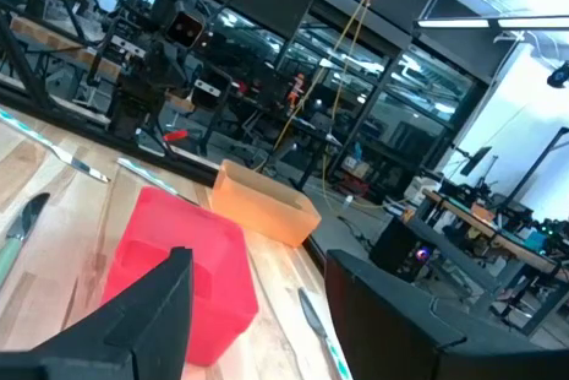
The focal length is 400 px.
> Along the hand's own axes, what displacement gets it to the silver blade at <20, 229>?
Left by 8.5 inches / down by 4.1 inches / forward by 9.9 inches
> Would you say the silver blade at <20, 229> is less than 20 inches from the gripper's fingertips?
Yes
